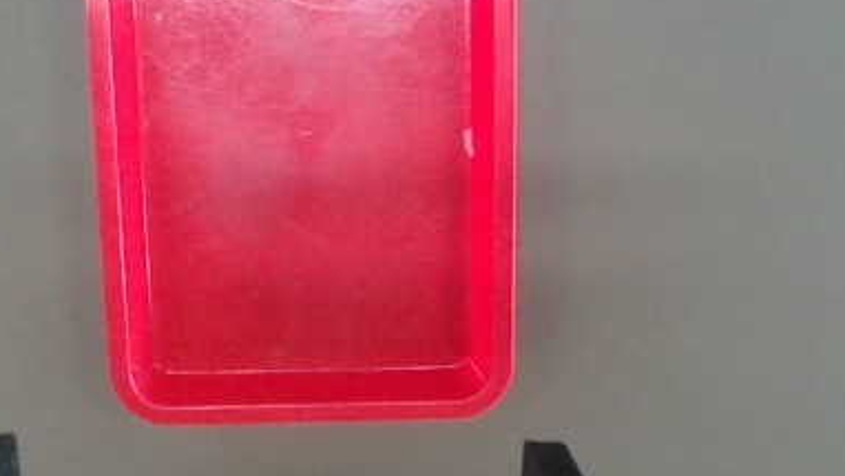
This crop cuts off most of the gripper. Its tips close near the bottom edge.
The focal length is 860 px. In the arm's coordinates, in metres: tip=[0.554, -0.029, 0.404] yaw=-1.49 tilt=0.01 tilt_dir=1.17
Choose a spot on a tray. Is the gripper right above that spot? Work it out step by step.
Tray: pixel (301, 162)
Going straight down, the gripper lands at: (319, 169)
Gap right in the image ≈ -0.012 m
Gap up in the image ≈ 0.005 m
Image right, in the arm's axes = (cos(yaw), sin(yaw)) = (cos(-1.49), sin(-1.49)) = (0.081, -0.997)
Image up, in the arm's axes = (-sin(yaw), cos(yaw)) = (0.997, 0.081)
Move = gap right × image right + gap up × image up = -0.012 × (0.081, -0.997) + 0.005 × (0.997, 0.081) = (0.004, 0.012) m
Goal = tip + move = (0.554, -0.029) + (0.004, 0.012) = (0.558, -0.017) m
Length of the move = √(0.004² + 0.012²) = 0.013 m
Lined up (within 0.02 m)? 0.013 < 0.02, so yes
